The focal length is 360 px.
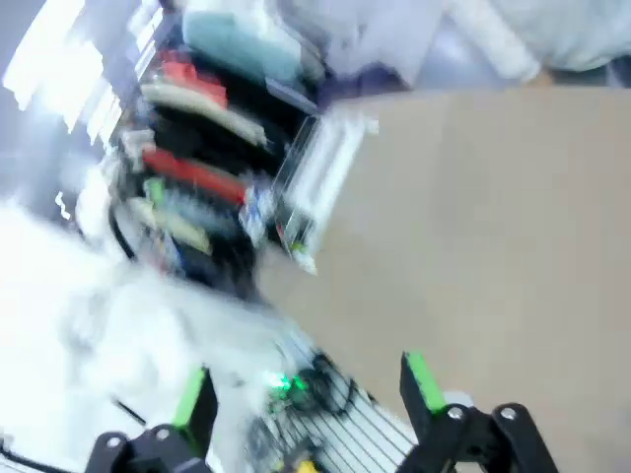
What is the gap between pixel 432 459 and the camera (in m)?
0.08

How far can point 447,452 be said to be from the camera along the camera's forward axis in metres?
0.08

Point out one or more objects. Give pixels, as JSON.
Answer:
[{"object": "blurred dispenser", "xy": [321, 168]}]

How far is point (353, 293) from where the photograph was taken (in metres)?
0.62

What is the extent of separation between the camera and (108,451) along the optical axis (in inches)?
3.22

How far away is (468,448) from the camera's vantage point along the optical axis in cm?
8.6

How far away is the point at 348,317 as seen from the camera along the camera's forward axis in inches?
24.28

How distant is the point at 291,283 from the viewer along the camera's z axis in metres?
0.83
